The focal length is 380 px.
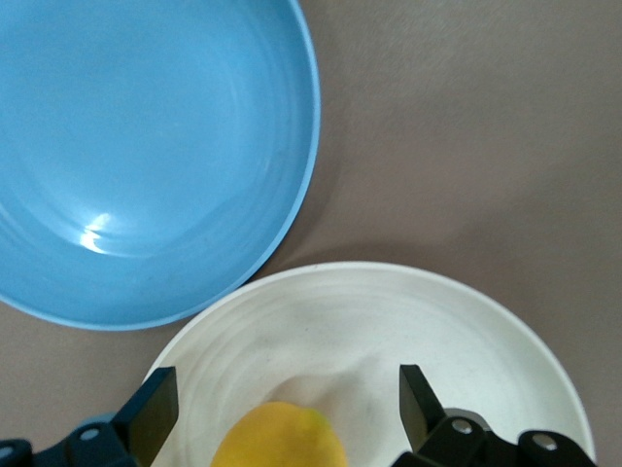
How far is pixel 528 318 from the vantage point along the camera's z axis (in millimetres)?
188

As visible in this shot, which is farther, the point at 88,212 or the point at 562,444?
the point at 88,212

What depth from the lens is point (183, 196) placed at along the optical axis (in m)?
0.190

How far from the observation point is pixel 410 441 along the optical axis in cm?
13.2

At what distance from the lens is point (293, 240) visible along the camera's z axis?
190 millimetres

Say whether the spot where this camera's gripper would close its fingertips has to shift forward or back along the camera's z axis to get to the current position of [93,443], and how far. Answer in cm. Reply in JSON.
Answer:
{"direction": "back", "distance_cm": 6.4}

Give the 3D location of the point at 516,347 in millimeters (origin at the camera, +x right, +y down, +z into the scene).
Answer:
(91, 51, 168)

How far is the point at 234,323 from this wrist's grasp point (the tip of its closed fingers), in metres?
0.039

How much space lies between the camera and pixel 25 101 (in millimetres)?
185

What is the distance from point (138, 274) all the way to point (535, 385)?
0.196 metres

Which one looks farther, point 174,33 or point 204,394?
point 204,394

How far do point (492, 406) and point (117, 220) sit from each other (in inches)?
8.29

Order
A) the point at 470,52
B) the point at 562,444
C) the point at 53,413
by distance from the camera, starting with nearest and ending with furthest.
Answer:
1. the point at 562,444
2. the point at 470,52
3. the point at 53,413

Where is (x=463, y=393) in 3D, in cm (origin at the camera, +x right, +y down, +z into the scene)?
(7.5, 7.9, 18.6)

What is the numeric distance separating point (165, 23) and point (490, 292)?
0.668 feet

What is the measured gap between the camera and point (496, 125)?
0.178 metres

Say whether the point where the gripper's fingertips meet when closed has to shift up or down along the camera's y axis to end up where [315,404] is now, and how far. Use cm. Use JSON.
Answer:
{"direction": "down", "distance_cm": 3.0}

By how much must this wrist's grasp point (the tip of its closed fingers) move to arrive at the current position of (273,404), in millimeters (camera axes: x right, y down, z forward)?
(-8, 20, 14)

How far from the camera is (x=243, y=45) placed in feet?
0.566

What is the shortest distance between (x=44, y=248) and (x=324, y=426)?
16.3 cm

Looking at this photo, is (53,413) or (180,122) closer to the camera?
(180,122)

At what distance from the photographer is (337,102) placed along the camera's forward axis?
0.179 metres

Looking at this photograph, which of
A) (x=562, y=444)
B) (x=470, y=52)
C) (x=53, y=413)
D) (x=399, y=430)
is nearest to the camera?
(x=562, y=444)

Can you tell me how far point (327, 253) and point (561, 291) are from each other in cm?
11.9

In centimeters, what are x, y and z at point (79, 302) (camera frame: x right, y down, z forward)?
(-11.3, 3.2, 17.9)

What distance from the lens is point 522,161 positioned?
180 mm

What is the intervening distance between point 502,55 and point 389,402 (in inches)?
7.01
